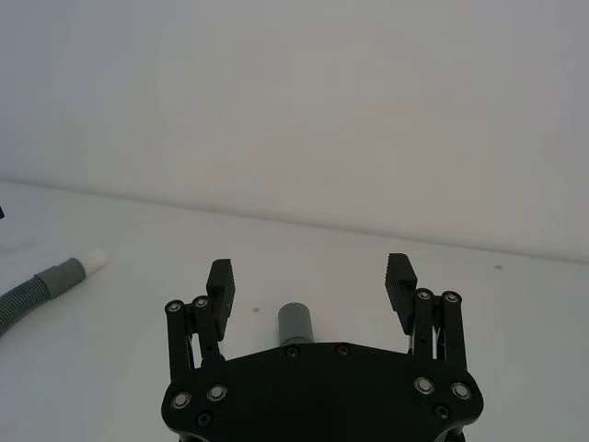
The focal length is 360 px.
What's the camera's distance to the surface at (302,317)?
28.5 cm

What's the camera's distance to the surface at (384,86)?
35.9 cm

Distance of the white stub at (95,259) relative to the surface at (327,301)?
24.2 cm

